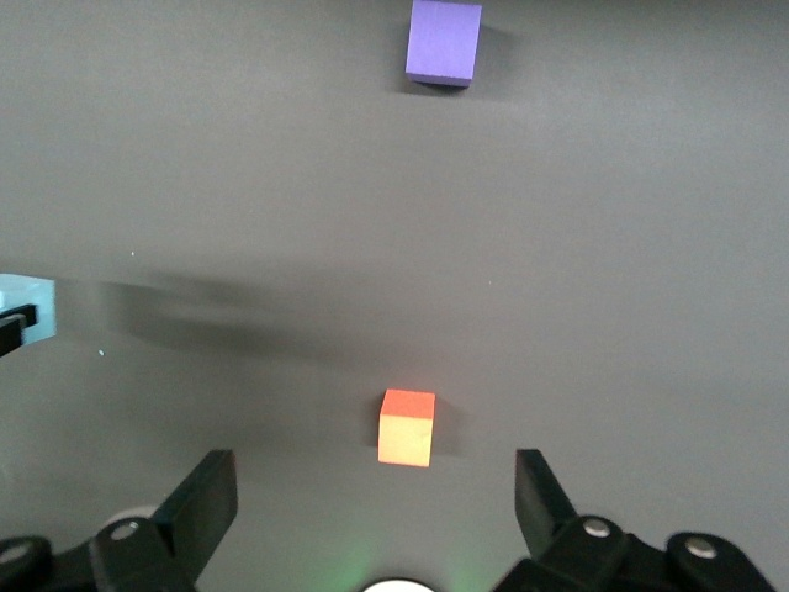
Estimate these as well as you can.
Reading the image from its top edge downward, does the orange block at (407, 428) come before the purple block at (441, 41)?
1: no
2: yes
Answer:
1
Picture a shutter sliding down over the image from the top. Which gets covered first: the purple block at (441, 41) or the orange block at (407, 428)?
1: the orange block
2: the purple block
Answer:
2
